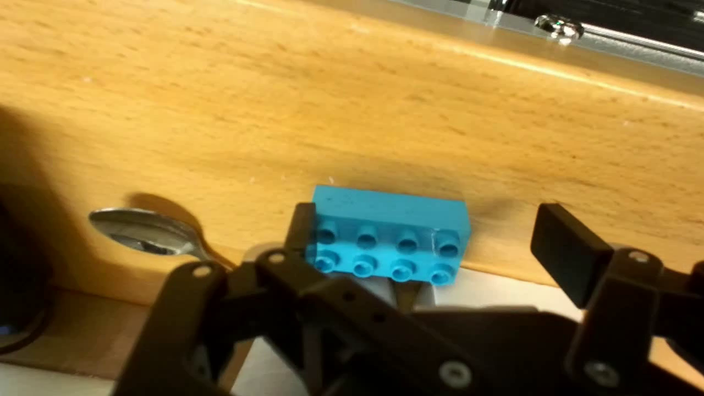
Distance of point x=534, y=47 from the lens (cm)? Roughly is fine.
15 cm.

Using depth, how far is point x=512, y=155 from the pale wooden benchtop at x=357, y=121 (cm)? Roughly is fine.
6 cm.

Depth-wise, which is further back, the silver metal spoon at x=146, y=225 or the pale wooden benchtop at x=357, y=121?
The silver metal spoon.

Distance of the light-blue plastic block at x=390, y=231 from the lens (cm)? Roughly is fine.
16 cm.

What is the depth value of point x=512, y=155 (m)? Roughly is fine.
0.15 m.

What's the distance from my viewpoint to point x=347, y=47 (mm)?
133 mm.

